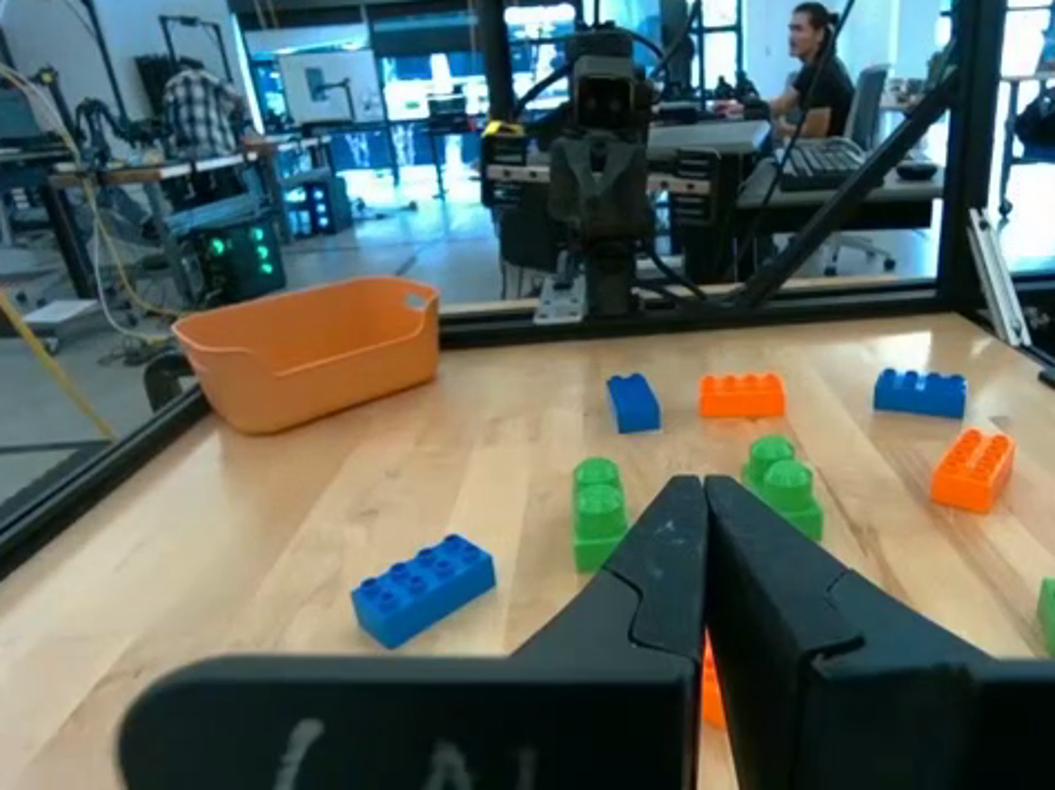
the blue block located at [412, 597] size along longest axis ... 66 millimeters
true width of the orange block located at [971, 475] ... 39 millimeters
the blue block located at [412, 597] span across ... 33 millimeters
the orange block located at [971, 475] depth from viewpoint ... 409 millimeters
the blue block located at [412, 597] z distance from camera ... 343 millimeters
